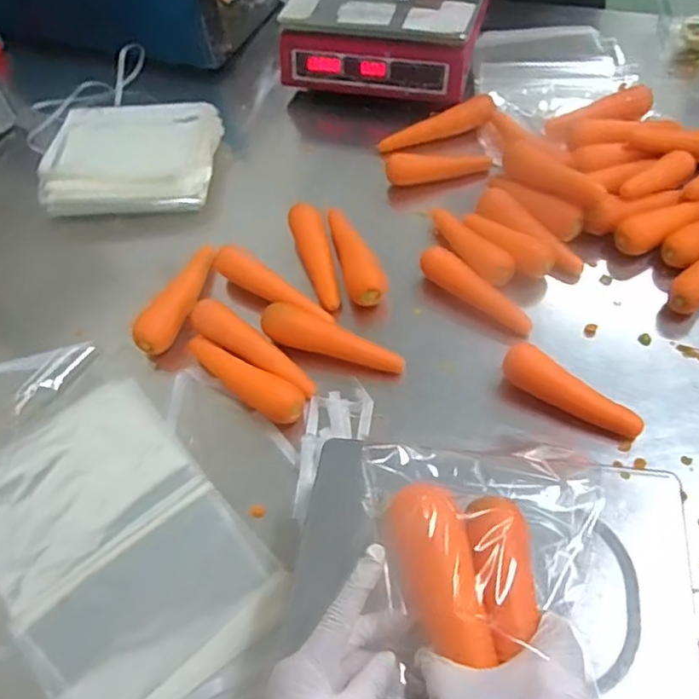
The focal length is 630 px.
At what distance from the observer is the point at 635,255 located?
2.461 ft

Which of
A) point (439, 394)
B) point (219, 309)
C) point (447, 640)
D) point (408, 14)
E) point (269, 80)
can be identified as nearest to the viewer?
point (447, 640)

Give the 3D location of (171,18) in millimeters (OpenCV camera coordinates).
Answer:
(-278, -522, 1050)

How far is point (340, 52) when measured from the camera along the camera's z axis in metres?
0.988

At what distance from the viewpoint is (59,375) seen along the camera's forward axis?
73.8cm

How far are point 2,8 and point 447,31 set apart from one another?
0.778 m

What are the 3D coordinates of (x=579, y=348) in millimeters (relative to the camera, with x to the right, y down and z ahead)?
(264, -1, 703)

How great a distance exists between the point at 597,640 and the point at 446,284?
44.2 centimetres

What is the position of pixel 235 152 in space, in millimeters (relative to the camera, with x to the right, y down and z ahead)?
(-175, -306, 1014)

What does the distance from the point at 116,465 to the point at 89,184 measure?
0.441 metres

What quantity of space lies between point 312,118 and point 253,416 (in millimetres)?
573

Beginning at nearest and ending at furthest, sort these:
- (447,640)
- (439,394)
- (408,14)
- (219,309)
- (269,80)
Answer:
(447,640) < (439,394) < (219,309) < (408,14) < (269,80)

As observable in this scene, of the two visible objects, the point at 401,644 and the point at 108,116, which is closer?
the point at 401,644

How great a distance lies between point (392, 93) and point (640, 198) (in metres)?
0.417

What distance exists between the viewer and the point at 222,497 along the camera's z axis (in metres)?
0.627

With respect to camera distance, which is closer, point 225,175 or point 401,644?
point 401,644

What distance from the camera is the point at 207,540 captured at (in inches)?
23.00

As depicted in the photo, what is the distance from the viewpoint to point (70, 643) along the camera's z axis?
0.554 meters

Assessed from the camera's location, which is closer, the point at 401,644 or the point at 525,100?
the point at 401,644

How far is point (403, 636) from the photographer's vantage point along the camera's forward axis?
1.246 feet

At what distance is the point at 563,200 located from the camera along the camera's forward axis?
0.784 metres

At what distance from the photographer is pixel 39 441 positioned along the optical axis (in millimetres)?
696

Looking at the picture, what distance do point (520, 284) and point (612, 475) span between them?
1.043 feet
